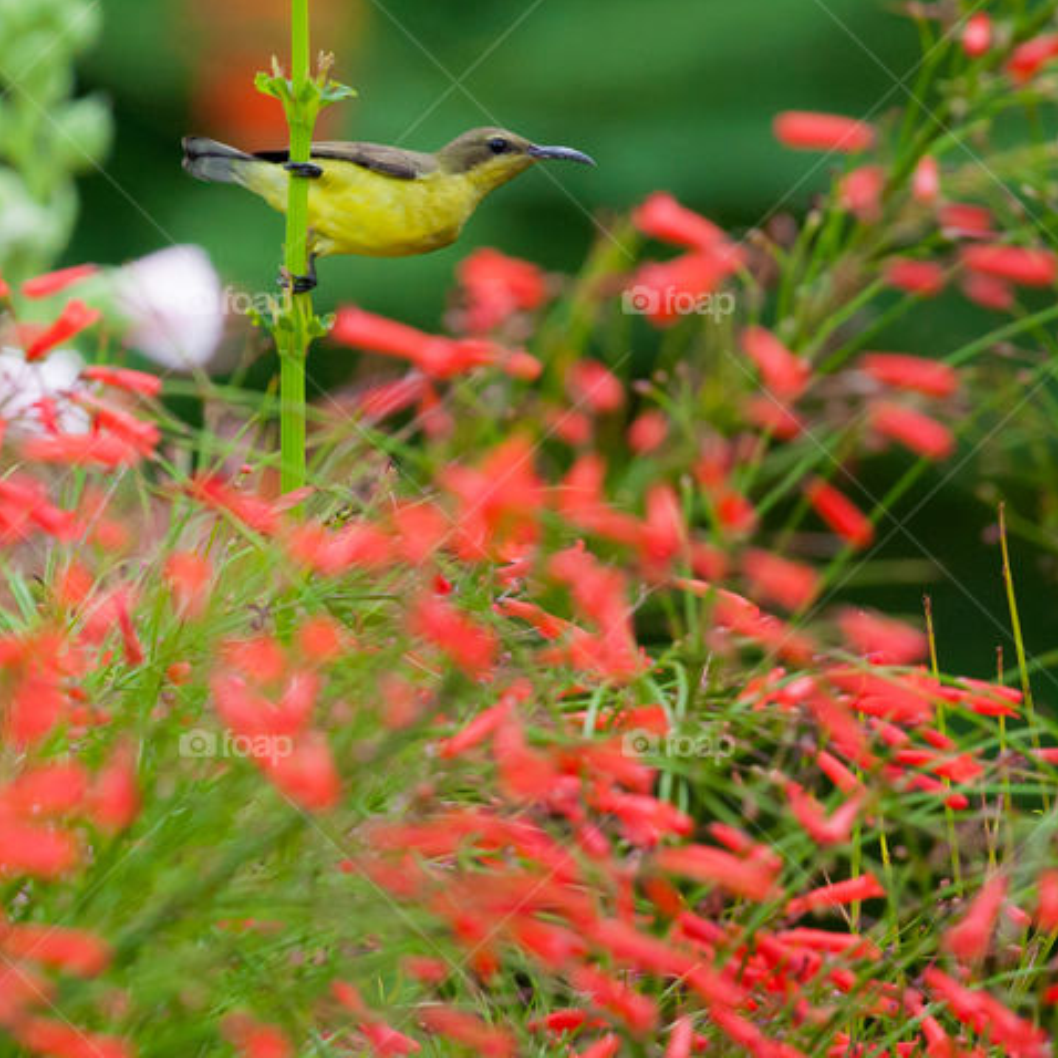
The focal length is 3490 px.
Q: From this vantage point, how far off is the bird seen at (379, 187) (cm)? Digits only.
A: 87.1
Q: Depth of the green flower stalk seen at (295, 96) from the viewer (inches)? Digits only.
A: 31.9
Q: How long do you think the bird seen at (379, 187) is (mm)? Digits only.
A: 100
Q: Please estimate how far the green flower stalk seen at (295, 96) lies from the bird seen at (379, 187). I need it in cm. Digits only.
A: 6.5
